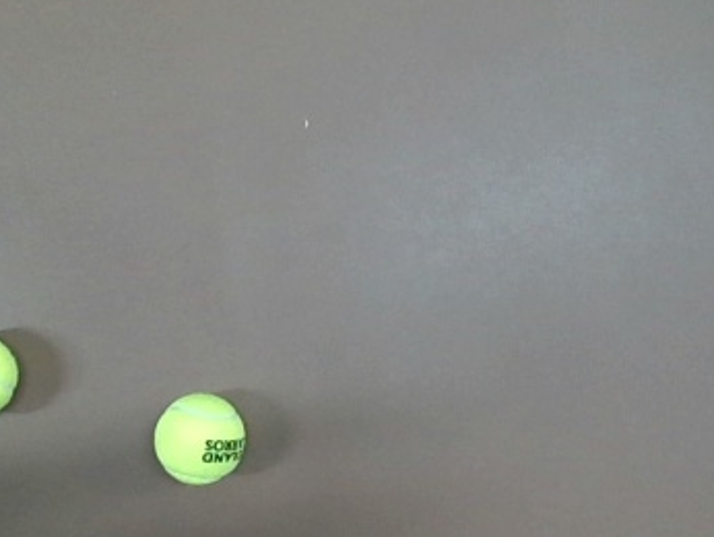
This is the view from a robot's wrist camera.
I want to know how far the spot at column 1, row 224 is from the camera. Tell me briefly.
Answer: Approximately 655 millimeters.
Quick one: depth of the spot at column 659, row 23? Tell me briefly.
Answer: The spot at column 659, row 23 sits about 631 millimeters away.
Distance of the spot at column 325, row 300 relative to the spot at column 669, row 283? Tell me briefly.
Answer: 274 millimeters or so.
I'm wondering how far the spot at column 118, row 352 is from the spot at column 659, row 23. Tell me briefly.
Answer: I'd say 497 millimeters.
